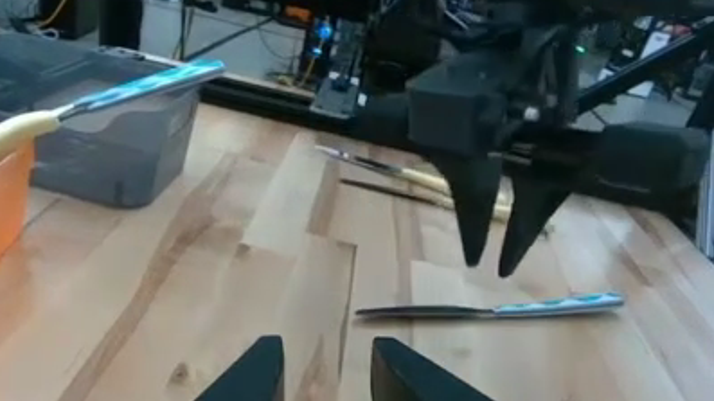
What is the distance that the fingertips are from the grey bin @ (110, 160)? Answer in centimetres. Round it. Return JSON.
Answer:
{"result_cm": 36}
